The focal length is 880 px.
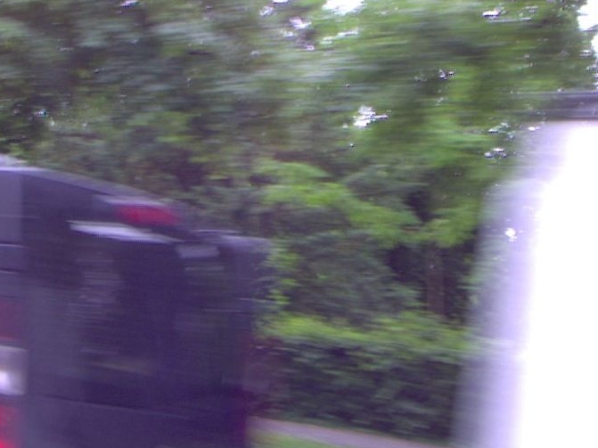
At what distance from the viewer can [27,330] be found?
2534mm

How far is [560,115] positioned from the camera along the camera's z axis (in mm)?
1931

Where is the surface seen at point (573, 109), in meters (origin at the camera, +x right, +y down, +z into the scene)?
(0.57, -0.22, 1.96)

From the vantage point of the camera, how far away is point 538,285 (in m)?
1.97

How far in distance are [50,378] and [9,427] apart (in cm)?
19

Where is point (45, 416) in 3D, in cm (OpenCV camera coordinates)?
(-76, 55, 252)

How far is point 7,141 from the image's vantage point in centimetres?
1213

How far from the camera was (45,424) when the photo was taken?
8.41 ft

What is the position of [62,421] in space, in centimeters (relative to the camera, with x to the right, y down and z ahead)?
(-72, 57, 256)

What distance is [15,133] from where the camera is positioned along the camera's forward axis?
38.1 feet

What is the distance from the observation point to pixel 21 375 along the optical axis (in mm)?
2478

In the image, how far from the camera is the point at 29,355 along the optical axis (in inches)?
104

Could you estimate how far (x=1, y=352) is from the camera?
249cm

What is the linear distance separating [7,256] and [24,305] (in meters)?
0.18
